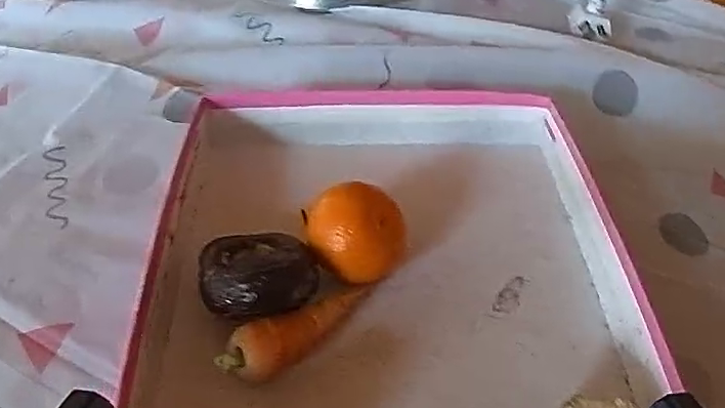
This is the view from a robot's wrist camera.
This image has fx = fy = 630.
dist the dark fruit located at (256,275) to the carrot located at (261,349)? ~27 millimeters.
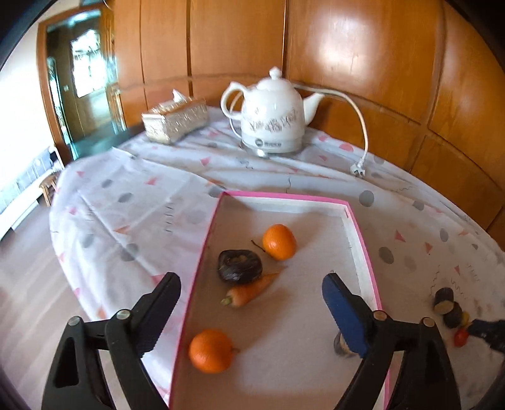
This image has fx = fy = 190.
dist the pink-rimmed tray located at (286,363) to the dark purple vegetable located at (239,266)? ~107 millimeters.
